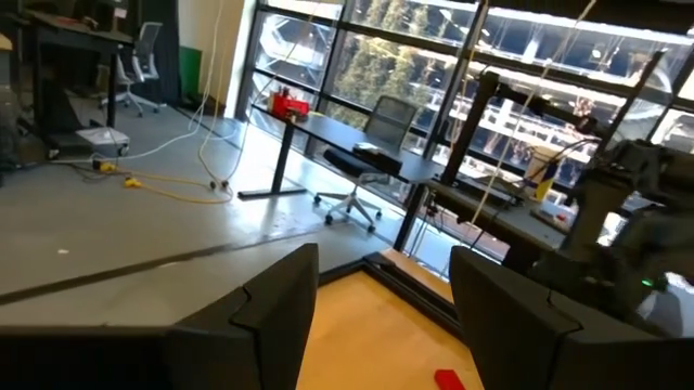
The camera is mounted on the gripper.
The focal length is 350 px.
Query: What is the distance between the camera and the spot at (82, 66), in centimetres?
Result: Maybe 307.8cm.
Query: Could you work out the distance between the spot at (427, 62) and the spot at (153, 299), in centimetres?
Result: Roughly 322.6cm in a straight line.
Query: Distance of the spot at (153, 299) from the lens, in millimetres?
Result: Looks like 1680mm.
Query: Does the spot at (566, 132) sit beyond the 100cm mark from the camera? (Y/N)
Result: Y
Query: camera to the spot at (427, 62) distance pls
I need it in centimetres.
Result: 361.5cm from the camera.
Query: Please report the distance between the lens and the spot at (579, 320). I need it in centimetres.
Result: Close to 6.1cm.
